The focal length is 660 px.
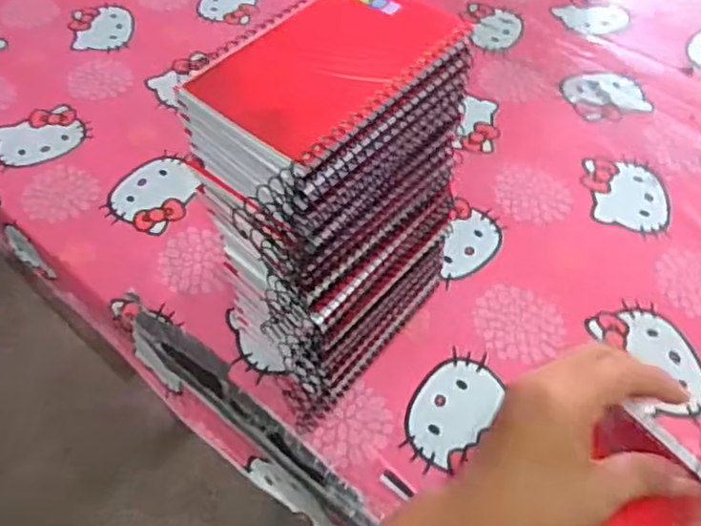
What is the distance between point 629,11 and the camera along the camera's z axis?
721mm

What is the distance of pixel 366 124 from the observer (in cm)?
29.3

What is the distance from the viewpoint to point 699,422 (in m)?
0.463

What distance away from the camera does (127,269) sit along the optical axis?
52.8cm

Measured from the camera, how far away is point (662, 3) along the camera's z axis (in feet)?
2.407

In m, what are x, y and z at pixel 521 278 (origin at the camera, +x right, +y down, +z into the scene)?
(0.136, 0.009, 0.530)

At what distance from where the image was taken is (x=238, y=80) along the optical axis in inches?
11.92

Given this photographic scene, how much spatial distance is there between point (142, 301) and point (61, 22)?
1.321 feet

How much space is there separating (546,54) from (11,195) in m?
0.543

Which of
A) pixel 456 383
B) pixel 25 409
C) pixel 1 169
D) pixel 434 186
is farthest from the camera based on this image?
pixel 25 409

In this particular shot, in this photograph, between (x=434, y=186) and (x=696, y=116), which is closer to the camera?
(x=434, y=186)

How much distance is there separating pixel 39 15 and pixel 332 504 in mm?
622

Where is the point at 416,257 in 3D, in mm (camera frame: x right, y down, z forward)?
(44, -6, 446)

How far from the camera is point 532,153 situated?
60.4cm

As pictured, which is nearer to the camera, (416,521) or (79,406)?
(416,521)

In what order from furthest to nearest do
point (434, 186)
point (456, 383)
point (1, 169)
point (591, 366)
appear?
point (1, 169) > point (456, 383) > point (434, 186) > point (591, 366)

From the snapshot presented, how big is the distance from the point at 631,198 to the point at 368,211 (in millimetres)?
319

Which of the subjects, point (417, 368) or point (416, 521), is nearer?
point (416, 521)

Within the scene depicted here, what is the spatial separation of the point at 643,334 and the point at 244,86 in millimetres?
359

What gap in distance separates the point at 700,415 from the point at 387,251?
0.819ft

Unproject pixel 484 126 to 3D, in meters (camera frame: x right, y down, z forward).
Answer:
(0.129, -0.133, 0.620)

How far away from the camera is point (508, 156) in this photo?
0.602 meters

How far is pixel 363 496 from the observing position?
436mm
